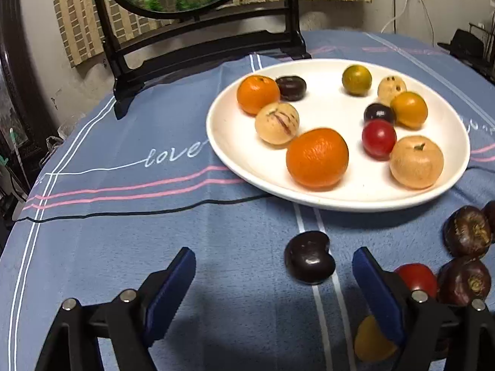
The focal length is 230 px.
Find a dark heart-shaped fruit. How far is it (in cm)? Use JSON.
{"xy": [309, 257], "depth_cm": 11.9}
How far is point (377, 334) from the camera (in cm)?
8.5
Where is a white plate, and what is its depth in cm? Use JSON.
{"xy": [235, 144], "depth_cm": 19.9}
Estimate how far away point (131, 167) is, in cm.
20.9
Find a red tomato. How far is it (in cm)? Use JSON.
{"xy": [417, 277], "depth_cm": 9.6}
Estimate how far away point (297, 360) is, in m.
0.094
